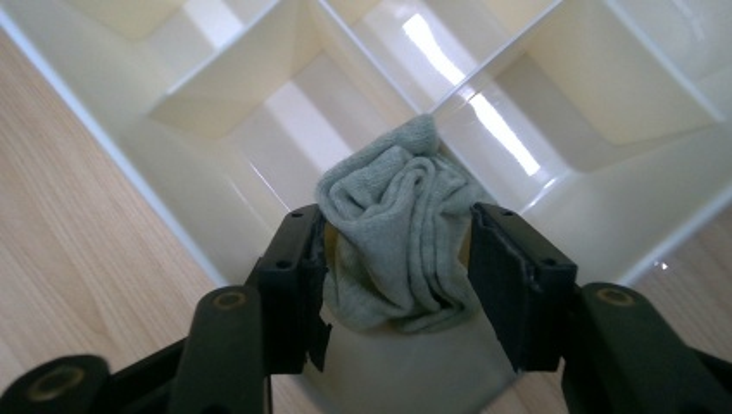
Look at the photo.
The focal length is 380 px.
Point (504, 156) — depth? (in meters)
Point (504, 156) sits about 0.154 meters away.

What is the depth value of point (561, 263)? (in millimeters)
Approximately 67 millimeters.

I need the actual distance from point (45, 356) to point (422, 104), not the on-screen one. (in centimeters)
I'd say 20.0 centimeters.

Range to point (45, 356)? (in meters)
About 0.167 meters.

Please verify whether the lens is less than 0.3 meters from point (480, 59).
yes

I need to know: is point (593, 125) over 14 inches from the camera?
no

